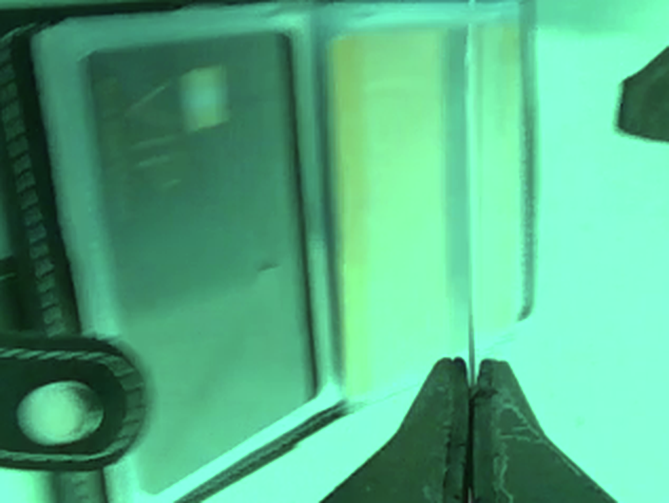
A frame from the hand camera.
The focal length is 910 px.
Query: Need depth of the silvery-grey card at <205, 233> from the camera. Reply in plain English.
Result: The silvery-grey card at <205, 233> is at a depth of 187 millimetres.
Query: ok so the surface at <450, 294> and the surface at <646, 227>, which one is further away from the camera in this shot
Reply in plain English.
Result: Ranking the surface at <450, 294> and the surface at <646, 227> by depth, the farther comes out as the surface at <646, 227>.
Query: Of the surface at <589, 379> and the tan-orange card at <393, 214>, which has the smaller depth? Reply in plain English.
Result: Measured from the camera, the closer of the surface at <589, 379> and the tan-orange card at <393, 214> is the tan-orange card at <393, 214>.
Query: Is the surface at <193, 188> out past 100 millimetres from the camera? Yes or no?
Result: Yes
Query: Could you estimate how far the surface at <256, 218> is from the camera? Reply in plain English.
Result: The distance from the camera to the surface at <256, 218> is 196 millimetres.
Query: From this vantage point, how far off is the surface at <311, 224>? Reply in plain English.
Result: In camera coordinates, the surface at <311, 224> has a depth of 206 millimetres.
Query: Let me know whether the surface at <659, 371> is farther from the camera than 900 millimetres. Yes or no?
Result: No
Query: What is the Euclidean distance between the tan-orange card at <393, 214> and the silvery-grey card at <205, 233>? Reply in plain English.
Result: The real-world distance between the tan-orange card at <393, 214> and the silvery-grey card at <205, 233> is approximately 51 millimetres.
